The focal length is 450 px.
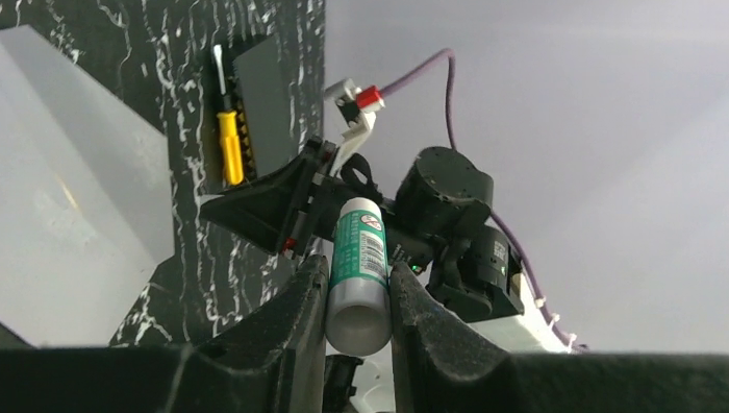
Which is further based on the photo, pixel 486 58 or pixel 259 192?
pixel 486 58

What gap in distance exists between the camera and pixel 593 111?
750 millimetres

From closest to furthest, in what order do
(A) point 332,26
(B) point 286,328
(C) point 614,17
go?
1. (B) point 286,328
2. (C) point 614,17
3. (A) point 332,26

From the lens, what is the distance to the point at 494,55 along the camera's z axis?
76.3cm

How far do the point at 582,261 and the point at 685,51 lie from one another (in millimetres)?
366

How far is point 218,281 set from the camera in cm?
52.0

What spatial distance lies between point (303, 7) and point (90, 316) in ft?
1.72

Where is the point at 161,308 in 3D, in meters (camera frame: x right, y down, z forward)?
(-0.191, 0.096, 0.423)

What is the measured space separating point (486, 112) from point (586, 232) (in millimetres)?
272

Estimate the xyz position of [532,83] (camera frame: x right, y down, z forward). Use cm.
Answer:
(28.5, -20.7, 76.1)

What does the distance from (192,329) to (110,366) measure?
0.05m

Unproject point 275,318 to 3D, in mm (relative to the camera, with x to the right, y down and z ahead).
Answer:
(-19, 23, 94)

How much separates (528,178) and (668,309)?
336 mm

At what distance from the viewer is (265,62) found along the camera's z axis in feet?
1.71

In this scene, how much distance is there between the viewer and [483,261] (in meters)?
0.39

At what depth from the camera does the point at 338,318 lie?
0.406 feet

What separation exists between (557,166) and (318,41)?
464mm

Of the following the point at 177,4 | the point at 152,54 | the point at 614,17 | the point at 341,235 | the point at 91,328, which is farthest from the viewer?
the point at 614,17

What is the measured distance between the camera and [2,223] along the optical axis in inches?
10.48

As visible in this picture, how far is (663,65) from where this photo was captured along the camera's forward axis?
0.68 metres

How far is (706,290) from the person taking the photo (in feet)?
2.49

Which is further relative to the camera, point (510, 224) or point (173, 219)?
point (510, 224)

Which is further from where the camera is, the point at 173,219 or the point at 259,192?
the point at 173,219
